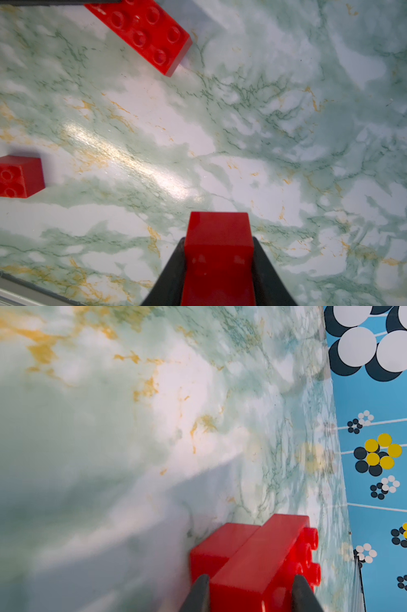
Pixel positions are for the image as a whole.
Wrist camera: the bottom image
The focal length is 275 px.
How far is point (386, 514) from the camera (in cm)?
59.8
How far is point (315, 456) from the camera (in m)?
0.35
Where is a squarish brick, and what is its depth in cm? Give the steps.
Pixel: (216, 552)
Endpoints: (190, 576), (239, 524)
Size in the image = √((239 - 190)² + (576 - 524)²) = 71 px
Physical size ≈ 3.0 cm
Distance = focal length × physical size / size in the image = 275 × 3.0 / 71 = 11.6 cm
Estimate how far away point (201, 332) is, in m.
0.14
